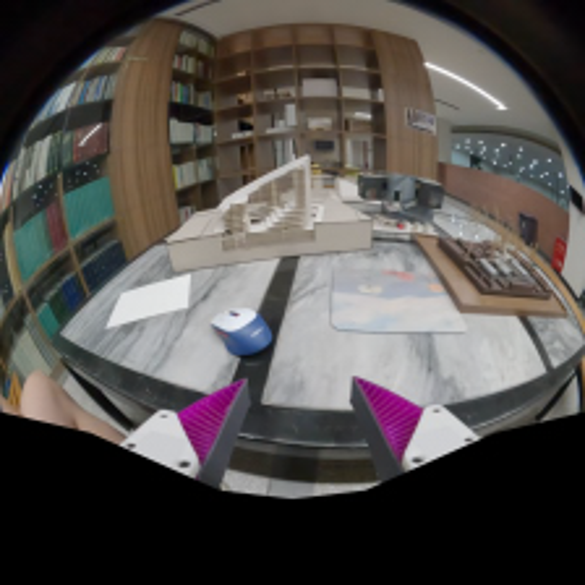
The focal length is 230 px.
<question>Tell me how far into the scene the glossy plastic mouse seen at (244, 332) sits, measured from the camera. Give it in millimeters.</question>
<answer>310 millimeters, roughly.</answer>
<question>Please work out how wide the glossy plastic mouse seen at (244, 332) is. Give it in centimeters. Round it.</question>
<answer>7 centimeters</answer>
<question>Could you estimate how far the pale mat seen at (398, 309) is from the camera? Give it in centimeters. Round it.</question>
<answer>The camera is 38 centimeters from the pale mat seen at (398, 309).</answer>
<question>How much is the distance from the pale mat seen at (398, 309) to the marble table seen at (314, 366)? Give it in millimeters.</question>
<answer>Close to 196 millimeters.</answer>
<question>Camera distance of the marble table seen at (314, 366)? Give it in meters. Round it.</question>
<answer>Roughly 0.29 meters.</answer>
